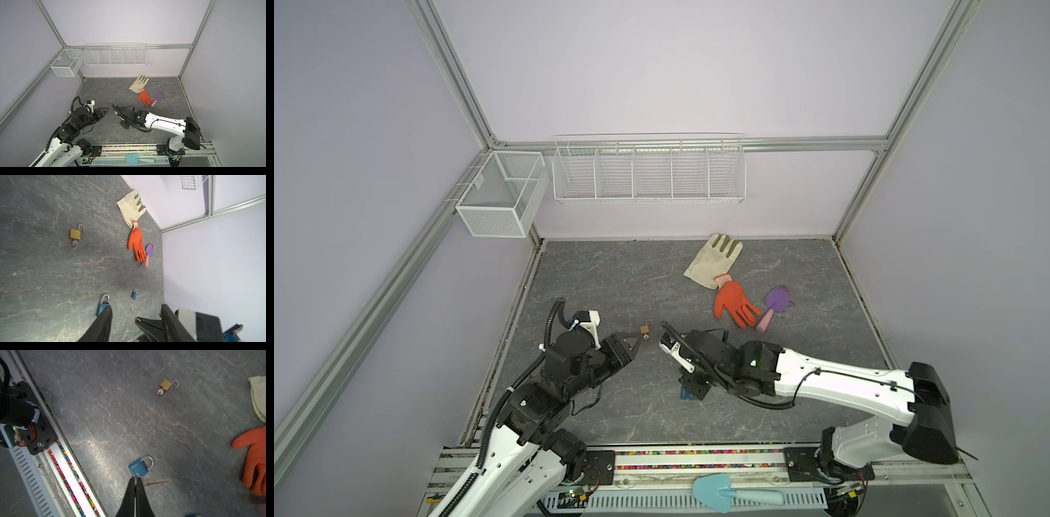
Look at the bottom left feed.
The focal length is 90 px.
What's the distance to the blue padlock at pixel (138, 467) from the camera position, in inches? 9.0 in
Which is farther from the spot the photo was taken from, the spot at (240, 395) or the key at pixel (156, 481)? the spot at (240, 395)
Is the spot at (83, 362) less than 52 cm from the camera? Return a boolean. true
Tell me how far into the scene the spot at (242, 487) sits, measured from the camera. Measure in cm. 23.5 cm
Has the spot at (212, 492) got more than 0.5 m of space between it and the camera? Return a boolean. false
